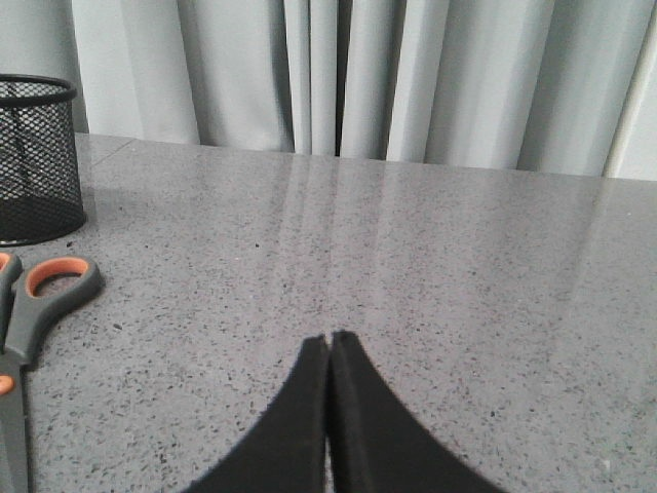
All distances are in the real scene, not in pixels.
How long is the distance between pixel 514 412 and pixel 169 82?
1.649 feet

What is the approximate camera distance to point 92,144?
0.56 m

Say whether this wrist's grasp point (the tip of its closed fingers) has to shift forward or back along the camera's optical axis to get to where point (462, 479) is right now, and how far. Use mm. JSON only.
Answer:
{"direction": "back", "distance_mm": 56}

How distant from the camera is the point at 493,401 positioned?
0.774 ft

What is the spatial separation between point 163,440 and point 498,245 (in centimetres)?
28.9

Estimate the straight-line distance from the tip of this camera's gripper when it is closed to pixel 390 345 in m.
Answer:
0.16

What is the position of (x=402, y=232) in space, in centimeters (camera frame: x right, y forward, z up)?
(5.7, 40.8, 0.3)

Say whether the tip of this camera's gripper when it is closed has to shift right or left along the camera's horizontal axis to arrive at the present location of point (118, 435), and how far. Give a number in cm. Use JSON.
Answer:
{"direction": "left", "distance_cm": 8.6}

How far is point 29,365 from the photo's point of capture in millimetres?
230

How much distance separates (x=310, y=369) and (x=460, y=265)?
28.6cm

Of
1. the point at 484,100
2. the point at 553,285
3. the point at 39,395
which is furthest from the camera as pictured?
the point at 484,100

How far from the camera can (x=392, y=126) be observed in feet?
1.99

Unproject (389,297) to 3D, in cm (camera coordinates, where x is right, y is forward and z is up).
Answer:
(3.6, 31.3, -3.8)

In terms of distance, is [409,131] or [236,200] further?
[409,131]

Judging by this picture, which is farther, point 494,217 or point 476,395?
point 494,217

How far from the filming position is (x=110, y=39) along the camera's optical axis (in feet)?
1.80

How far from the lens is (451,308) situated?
307mm

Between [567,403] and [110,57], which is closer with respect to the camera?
[567,403]

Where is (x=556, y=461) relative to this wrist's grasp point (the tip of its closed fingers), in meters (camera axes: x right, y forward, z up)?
(0.091, 0.089, -0.060)

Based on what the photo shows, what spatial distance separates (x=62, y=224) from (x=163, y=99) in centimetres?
26.8

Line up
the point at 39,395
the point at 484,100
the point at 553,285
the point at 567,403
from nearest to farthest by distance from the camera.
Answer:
the point at 39,395, the point at 567,403, the point at 553,285, the point at 484,100

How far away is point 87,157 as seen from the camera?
1.698 feet

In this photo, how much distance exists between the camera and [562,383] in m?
0.25

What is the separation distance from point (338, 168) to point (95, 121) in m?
0.29

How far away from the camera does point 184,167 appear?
51.4 centimetres

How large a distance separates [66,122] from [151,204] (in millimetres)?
101

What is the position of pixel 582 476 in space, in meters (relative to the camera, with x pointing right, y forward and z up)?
(0.099, 0.201, -0.095)
